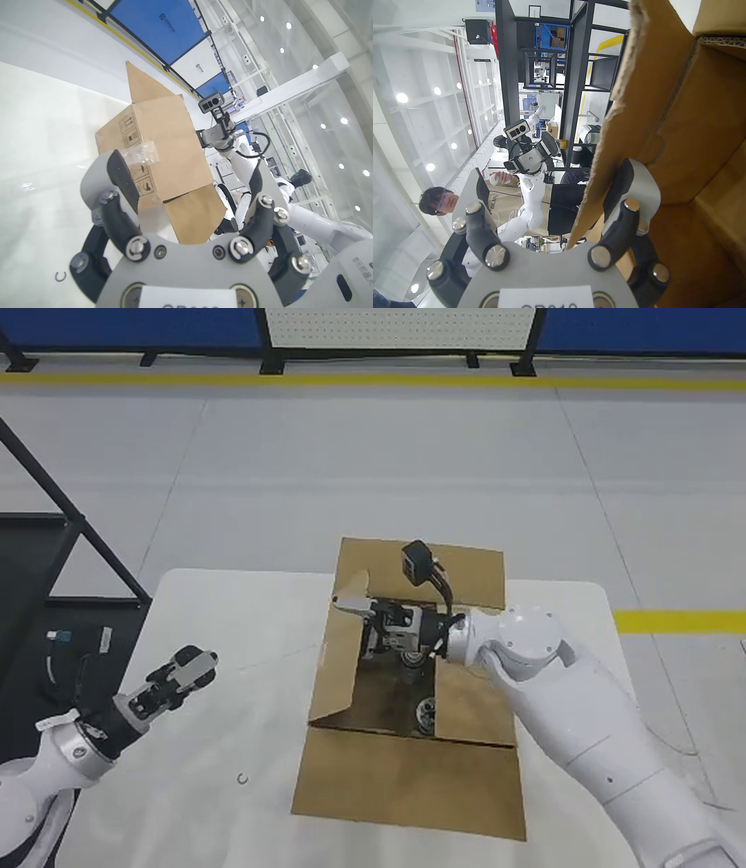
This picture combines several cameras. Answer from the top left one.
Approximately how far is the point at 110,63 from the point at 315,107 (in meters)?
7.30

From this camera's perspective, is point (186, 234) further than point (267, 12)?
No

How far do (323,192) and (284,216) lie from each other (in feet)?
24.66

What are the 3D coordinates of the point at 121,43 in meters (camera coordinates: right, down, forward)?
(-0.968, -1.557, 1.875)

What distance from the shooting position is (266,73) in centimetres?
557.7

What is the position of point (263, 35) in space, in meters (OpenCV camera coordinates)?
(2.908, -4.741, 5.227)

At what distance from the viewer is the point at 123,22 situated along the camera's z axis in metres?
1.82

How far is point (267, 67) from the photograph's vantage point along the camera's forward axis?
17.755ft

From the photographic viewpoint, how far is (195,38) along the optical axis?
97.25 inches

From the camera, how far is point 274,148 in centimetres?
649.2

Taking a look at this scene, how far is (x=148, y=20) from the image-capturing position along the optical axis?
1906 millimetres

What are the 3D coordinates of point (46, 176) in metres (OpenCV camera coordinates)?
(-0.282, 0.044, 0.257)

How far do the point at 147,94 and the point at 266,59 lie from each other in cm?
685.3

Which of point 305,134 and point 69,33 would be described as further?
point 305,134

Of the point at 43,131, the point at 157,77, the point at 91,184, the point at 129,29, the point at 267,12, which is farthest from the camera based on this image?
the point at 267,12

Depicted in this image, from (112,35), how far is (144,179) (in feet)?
7.89

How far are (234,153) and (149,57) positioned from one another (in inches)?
110.84

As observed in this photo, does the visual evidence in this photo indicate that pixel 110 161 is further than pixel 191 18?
No

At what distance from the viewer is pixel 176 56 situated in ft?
8.89

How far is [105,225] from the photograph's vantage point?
69 mm

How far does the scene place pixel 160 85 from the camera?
0.44 m

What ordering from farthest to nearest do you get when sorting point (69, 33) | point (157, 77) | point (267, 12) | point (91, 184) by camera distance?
point (267, 12) → point (157, 77) → point (69, 33) → point (91, 184)

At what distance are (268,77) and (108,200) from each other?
23.402 ft
